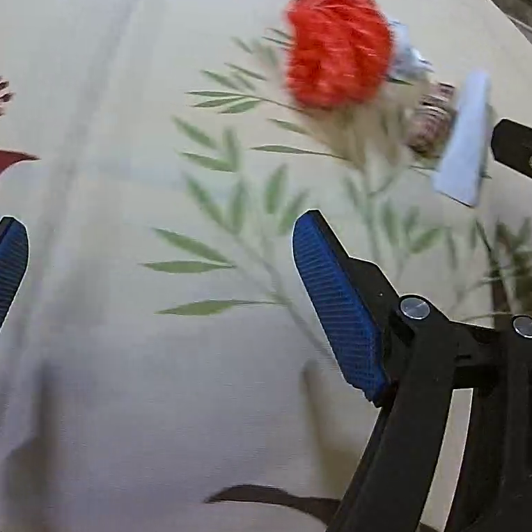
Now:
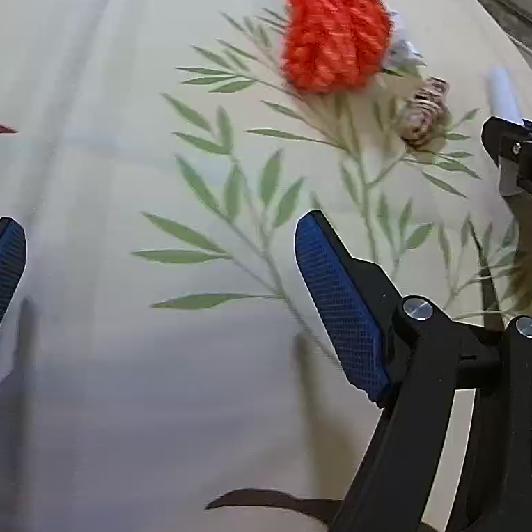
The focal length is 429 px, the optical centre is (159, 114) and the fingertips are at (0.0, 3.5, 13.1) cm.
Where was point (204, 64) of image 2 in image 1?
[212, 87]
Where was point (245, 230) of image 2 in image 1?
[249, 241]
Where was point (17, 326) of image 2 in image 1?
[36, 331]
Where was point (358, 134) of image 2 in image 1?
[363, 145]
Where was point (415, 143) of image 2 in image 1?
[422, 150]
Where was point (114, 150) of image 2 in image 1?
[127, 172]
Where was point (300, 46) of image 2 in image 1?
[301, 63]
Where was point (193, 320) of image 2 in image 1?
[199, 325]
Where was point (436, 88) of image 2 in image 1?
[442, 93]
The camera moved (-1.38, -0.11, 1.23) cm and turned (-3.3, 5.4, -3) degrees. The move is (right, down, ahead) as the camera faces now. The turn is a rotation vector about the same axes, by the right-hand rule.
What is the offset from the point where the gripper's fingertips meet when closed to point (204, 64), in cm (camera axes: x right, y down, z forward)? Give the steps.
Match in image 1: (212, 87)
Lens distortion: small
Corrected for the turn = (212, 87) rotated by (3.3, -5.4, 3) degrees = (173, 64)
Disparity in x = 173 - 204 = -31 px
Pixels from centre = 173 - 159 = 14 px
Depth = (focal length × move right - pixels from centre × move ahead) / disparity = (429 × (-1.38) - 14 × 1.23) / (-31) = (-592.02 - 17.22) / (-31) = -609.24 / (-31) = 19.7 cm
Right of the camera = (x - centre x) × depth / focal length = (204 - 159) × 19.7 / 429 = 2.1 cm
Down from the camera = (y - centre y) × depth / focal length = (64 - 114) × 19.7 / 429 = -2.3 cm
Offset = (right, down, depth) - fingertips = (2.1, -2.3, 19.7) - (0.0, 3.5, 13.1) = (2.1, -5.8, 6.6) cm
If I closed now, would that point be between the fingertips? no
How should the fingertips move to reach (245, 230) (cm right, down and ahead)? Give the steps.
Match in image 1: (249, 241)
Lens distortion: small
Corrected for the turn = (249, 241) rotated by (3.3, -5.4, 3) degrees = (201, 216)
Disparity in x = 201 - 245 = -44 px
Pixels from centre = 201 - 159 = 42 px
Depth = (focal length × move right - pixels from centre × move ahead) / disparity = (429 × (-1.38) - 42 × 1.23) / (-44) = (-592.02 - 51.66) / (-44) = -643.68 / (-44) = 14.6 cm
Right of the camera ≈ 3.0 cm
Down from the camera ≈ 4.1 cm
Offset = (right, down, depth) - fingertips = (3.0, 4.1, 14.6) - (0.0, 3.5, 13.1) = (3.0, 0.6, 1.5) cm
If I closed now, would that point be between the fingertips? maybe
